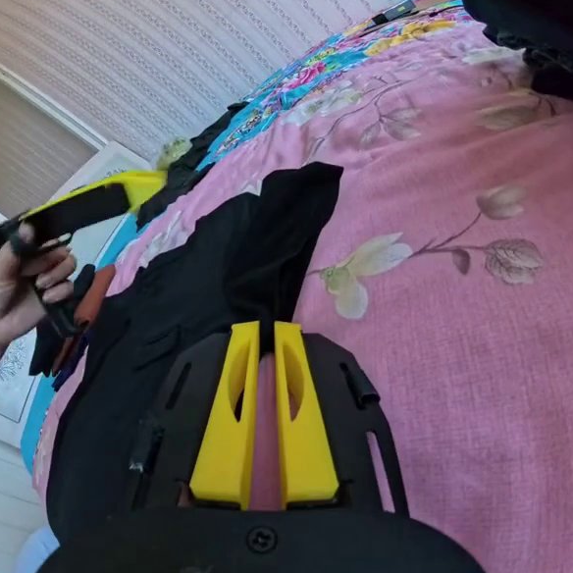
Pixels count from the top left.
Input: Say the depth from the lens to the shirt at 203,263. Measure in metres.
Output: 0.334 metres
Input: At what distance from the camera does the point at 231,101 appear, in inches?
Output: 60.5 inches
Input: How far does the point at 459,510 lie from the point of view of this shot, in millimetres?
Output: 64 millimetres
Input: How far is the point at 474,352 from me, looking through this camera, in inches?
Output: 3.7 inches
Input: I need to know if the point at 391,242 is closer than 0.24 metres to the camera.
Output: yes
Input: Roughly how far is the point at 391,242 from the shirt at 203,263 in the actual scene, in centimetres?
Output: 24.2 centimetres
